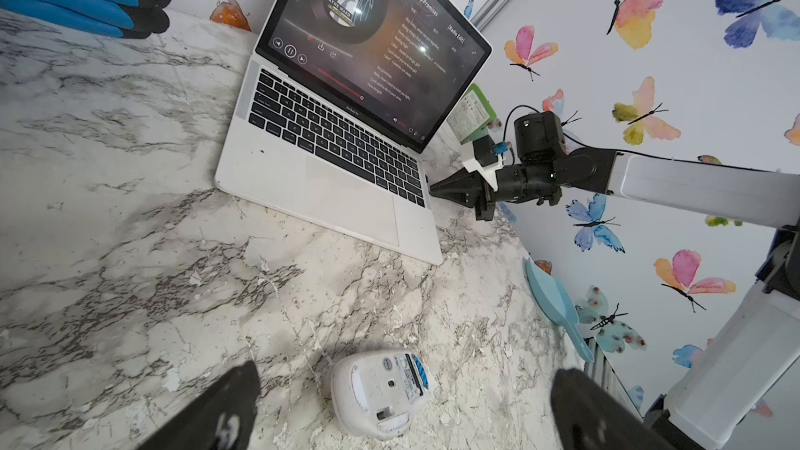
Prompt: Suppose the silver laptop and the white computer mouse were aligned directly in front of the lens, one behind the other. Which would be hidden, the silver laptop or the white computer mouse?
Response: the silver laptop

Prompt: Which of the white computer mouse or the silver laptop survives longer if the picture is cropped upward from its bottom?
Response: the silver laptop

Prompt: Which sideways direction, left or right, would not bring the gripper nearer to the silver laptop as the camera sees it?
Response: right

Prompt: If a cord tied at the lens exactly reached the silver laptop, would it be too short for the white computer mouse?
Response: no

